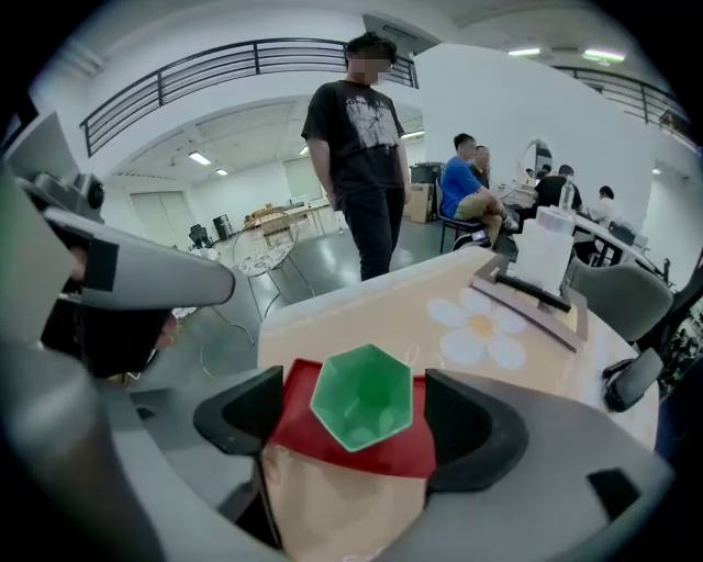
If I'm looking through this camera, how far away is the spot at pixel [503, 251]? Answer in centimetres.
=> 153.9 centimetres
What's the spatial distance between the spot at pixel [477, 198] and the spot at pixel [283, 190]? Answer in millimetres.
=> 4836 millimetres
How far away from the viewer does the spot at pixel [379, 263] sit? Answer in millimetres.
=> 784 millimetres
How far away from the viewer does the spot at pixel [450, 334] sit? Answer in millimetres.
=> 216 millimetres
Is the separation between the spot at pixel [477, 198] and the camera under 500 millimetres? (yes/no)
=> no
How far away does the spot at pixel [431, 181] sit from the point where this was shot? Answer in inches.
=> 89.7 inches
